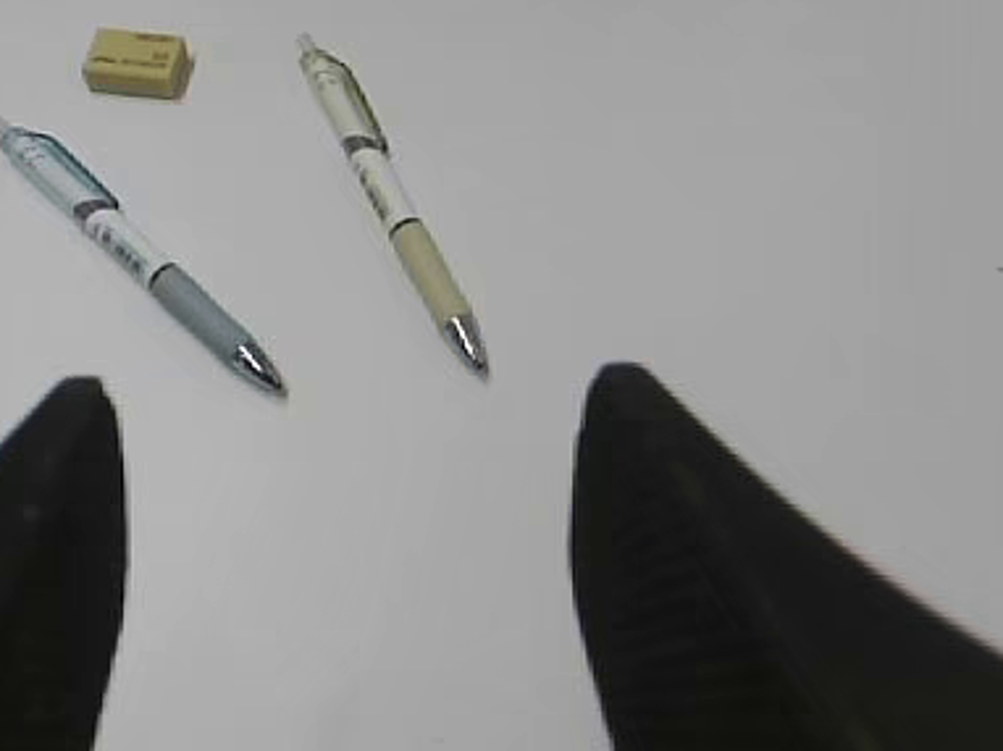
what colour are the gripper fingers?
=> black
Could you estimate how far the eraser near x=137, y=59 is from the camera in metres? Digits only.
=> 0.445
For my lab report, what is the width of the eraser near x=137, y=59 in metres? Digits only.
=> 0.022
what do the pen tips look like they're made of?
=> shiny metal, or metal-look plastic
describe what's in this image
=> Two click pens and a small block that looks like an eraser lie on a plain pale surface, with two dark gripper fingers in the foreground.
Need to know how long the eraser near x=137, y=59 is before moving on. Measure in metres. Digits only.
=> 0.037
